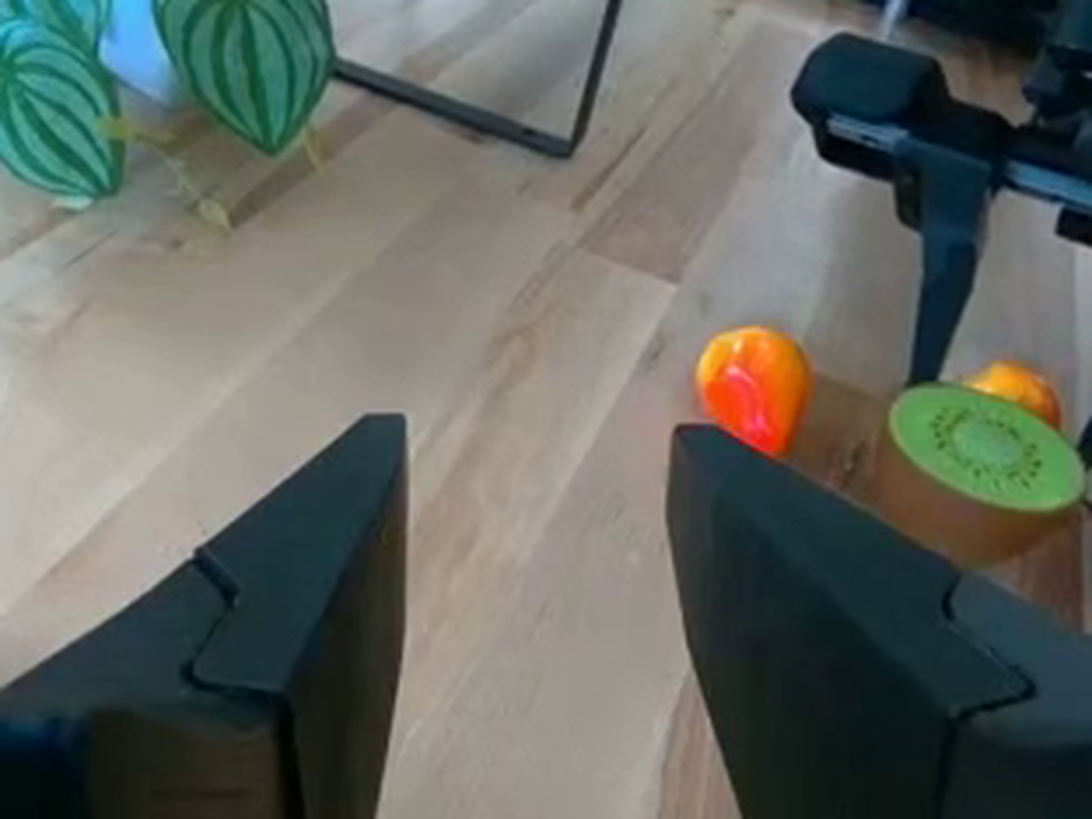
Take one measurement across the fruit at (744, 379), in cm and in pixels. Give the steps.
Physical span ~ 3.1 cm
Endpoints: (702, 360), (804, 407)
Span in the image = sqrt((804 - 702)**2 + (407 - 360)**2) = 112 px
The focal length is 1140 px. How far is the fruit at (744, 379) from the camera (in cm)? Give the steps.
Depth = focal length * physical span / span in the image = 1140 * 3.1 / 112 = 31.6 cm
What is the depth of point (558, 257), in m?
0.39
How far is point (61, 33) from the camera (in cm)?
34.1
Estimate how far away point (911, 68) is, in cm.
34.8
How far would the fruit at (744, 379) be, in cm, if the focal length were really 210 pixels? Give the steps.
Depth = focal length * physical span / span in the image = 210 * 3.1 / 112 = 5.8 cm
